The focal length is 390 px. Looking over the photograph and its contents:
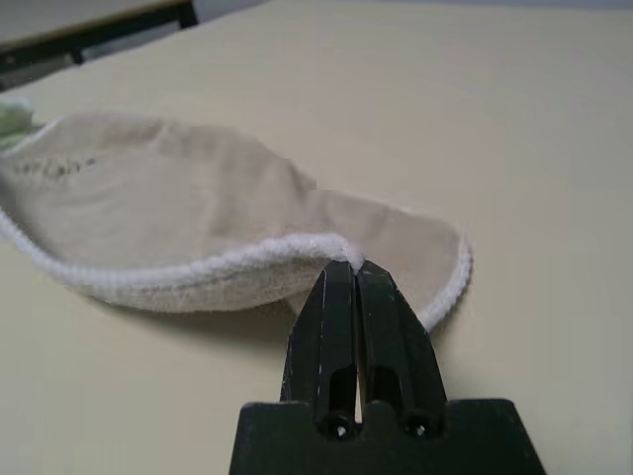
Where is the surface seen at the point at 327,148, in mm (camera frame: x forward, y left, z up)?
(409, -17, 94)

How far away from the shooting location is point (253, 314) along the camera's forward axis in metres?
0.25

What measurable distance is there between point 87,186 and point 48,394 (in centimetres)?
19.9

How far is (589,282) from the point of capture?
24.8 centimetres

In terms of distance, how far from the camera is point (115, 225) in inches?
11.70

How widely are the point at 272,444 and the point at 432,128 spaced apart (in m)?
0.42

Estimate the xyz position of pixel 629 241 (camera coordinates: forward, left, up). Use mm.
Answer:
(272, -226, -3)

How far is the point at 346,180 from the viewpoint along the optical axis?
0.36 m

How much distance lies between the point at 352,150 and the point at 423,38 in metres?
0.44

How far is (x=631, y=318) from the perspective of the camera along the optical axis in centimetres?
22.6

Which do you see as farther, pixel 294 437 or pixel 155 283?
pixel 155 283

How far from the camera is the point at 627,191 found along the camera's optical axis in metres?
0.32

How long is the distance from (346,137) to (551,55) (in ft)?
1.28

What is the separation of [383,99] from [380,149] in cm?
13.6

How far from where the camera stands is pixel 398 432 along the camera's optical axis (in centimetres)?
6.4

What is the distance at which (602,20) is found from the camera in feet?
2.27

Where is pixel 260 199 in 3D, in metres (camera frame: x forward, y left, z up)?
(0.302, 0.040, 0.030)

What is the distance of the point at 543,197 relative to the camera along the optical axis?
0.32m

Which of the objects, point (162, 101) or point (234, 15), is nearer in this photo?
point (162, 101)

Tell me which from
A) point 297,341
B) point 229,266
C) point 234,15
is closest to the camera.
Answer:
point 297,341

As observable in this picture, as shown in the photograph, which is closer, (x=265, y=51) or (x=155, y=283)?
(x=155, y=283)

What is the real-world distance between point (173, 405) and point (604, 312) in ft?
0.84

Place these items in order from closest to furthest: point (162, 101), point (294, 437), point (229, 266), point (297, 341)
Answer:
point (294, 437) → point (297, 341) → point (229, 266) → point (162, 101)
